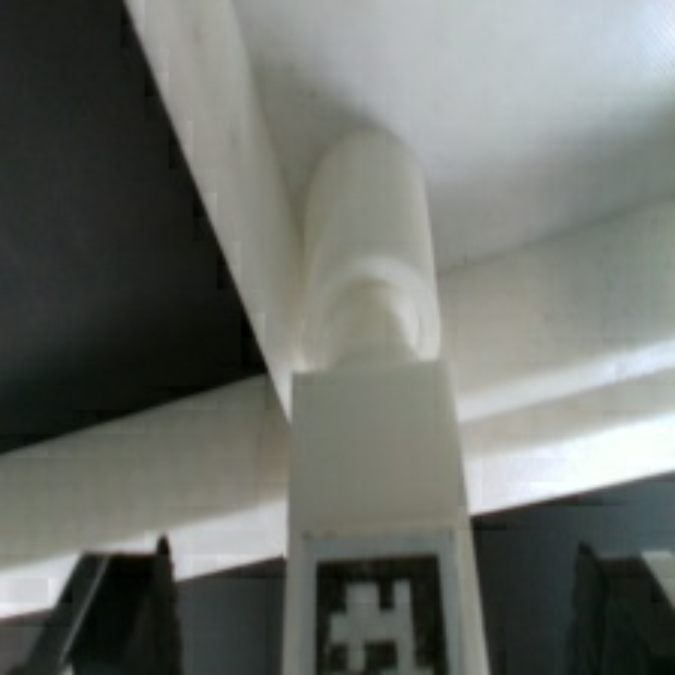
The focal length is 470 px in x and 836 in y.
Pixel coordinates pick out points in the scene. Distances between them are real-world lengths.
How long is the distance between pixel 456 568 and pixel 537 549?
0.173 m

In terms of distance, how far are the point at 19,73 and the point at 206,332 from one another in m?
0.064

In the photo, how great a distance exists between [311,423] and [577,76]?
78 millimetres

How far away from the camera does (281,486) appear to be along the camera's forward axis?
150 mm

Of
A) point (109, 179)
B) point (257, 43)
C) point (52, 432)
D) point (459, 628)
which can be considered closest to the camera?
point (459, 628)

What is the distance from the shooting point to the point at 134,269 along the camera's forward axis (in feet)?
0.470

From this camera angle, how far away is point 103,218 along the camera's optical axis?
13.4 centimetres

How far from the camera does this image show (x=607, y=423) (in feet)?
0.424

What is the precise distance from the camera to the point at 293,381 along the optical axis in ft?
0.295

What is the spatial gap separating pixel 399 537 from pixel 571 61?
0.251ft

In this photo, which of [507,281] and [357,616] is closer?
[357,616]

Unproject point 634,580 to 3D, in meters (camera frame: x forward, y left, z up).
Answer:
(0.075, -0.046, -0.022)

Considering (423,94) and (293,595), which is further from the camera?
(423,94)

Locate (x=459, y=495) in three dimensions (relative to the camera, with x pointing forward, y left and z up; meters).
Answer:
(0.080, -0.020, -0.016)

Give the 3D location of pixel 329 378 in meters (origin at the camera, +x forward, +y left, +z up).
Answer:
(0.089, 0.002, -0.005)

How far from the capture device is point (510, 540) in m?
0.223

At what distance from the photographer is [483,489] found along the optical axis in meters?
0.143

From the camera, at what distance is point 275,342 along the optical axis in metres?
0.112

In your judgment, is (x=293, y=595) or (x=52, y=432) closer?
(x=293, y=595)

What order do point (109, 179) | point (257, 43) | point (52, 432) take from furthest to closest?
1. point (52, 432)
2. point (109, 179)
3. point (257, 43)

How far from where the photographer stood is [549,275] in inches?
5.05
